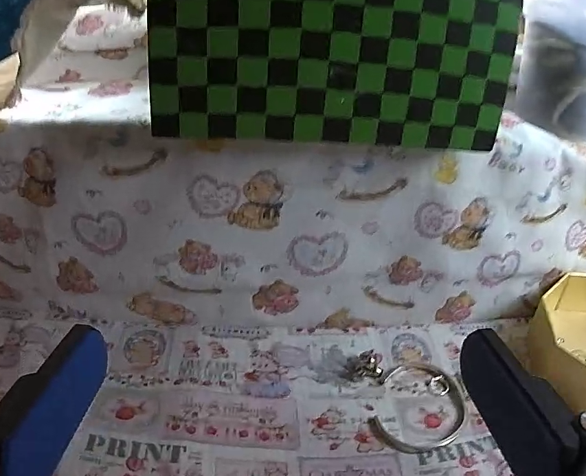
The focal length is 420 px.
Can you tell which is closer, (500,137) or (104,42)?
(500,137)

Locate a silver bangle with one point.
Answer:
(420, 408)

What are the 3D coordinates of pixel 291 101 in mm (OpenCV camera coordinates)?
(0, -59, 177)

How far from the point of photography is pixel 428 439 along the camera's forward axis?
208 millimetres

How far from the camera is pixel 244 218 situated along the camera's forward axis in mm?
230

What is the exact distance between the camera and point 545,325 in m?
0.243

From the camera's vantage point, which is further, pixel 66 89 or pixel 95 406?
pixel 66 89

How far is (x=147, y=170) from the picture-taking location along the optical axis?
0.211m

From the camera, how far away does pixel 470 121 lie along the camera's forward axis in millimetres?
188

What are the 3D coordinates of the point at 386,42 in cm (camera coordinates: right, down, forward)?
(4.1, -8.3, 16.3)

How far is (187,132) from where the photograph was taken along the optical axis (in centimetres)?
18.2

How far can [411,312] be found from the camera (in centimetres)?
28.5

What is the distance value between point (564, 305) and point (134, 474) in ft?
1.074

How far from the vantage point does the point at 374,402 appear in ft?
0.756

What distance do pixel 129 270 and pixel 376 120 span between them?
0.548ft

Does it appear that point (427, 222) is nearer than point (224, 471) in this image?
No

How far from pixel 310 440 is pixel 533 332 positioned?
176 mm

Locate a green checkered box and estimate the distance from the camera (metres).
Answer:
(338,24), 0.158 metres

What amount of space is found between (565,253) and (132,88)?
0.327 m
